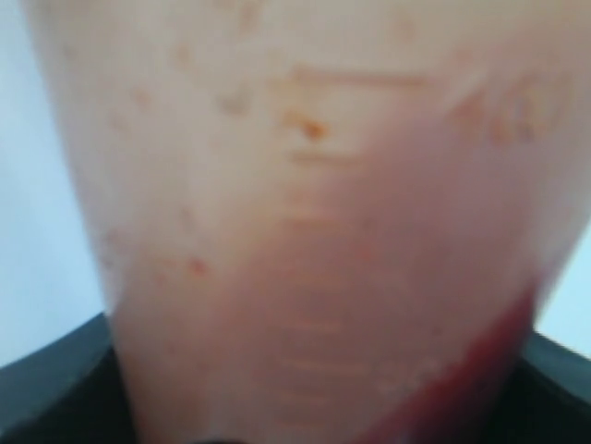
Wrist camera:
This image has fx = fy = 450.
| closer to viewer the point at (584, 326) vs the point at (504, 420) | the point at (504, 420) |
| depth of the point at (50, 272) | 15.9 inches |
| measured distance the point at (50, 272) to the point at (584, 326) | 16.8 inches |
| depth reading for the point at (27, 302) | 15.8 inches |
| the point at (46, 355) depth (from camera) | 3.1 inches |
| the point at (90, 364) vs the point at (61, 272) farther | the point at (61, 272) |
